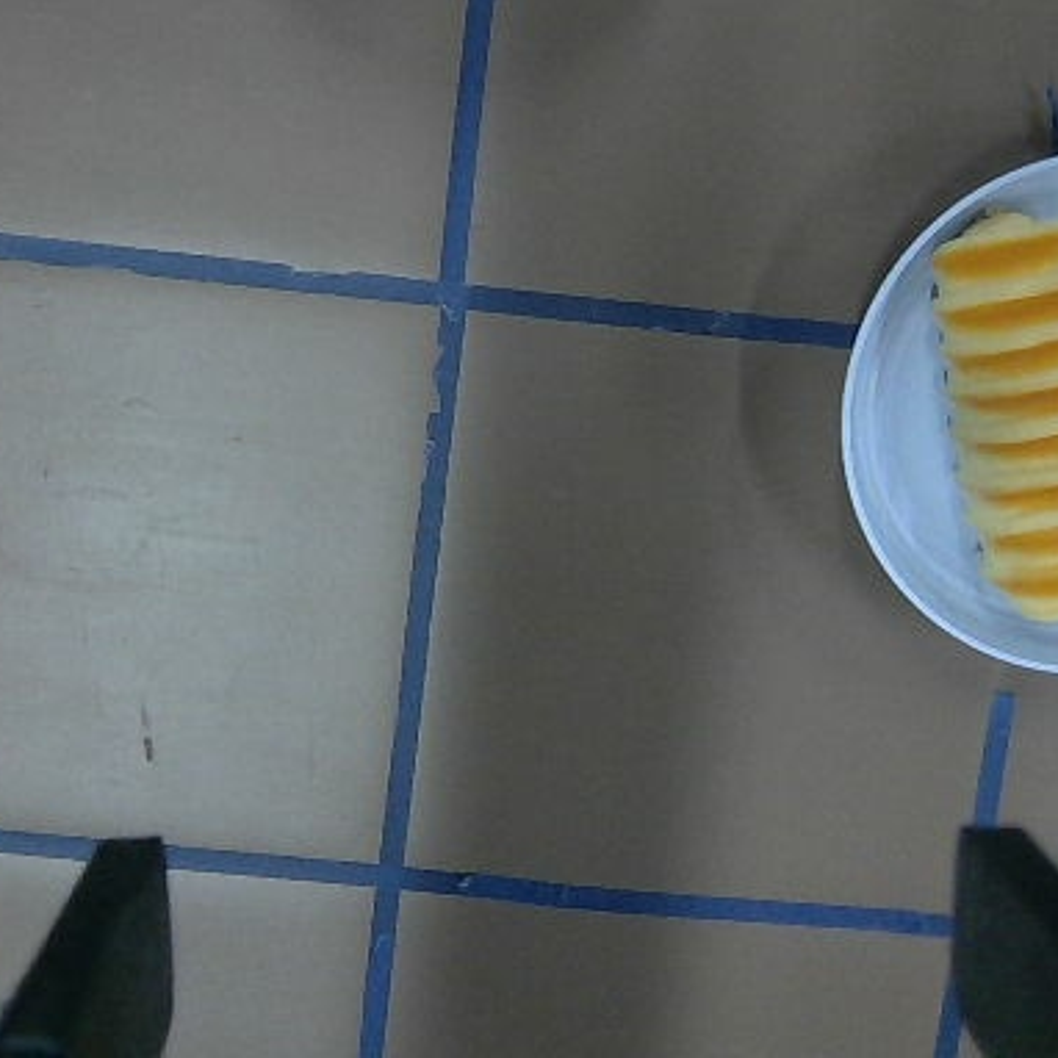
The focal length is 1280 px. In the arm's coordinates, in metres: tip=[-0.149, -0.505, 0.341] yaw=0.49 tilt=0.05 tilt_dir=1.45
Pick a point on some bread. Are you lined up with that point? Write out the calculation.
Bread: pixel (1051, 455)
Going straight down, the gripper lands at: (466, 481)
Gap right in the image ≈ 0.211 m
Gap up in the image ≈ 0.010 m
Image right, in the arm's axes = (cos(yaw), sin(yaw)) = (cos(0.49), sin(0.49)) = (0.882, 0.471)
Image up, in the arm's axes = (-sin(yaw), cos(yaw)) = (-0.471, 0.882)
Move = gap right × image right + gap up × image up = 0.211 × (0.882, 0.471) + 0.010 × (-0.471, 0.882) = (0.181, 0.108) m
Target = tip + move = (-0.149, -0.505) + (0.181, 0.108) = (0.032, -0.397) m
Distance to move = √(0.181² + 0.108²) = 0.211 m
Lined up (within 0.02 m)? 0.211 ≥ 0.02, so no
